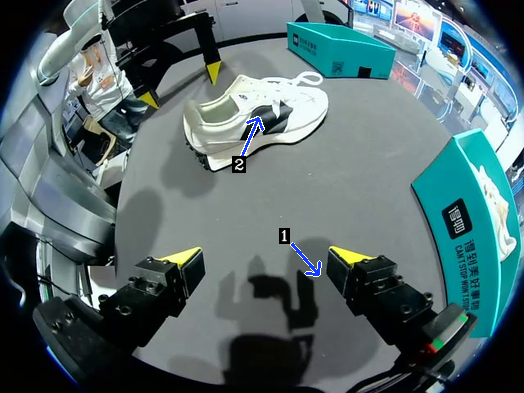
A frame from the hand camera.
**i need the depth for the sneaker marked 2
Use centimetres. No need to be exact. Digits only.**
25

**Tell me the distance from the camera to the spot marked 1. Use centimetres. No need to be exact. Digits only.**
21

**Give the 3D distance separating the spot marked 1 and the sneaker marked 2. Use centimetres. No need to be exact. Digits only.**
24

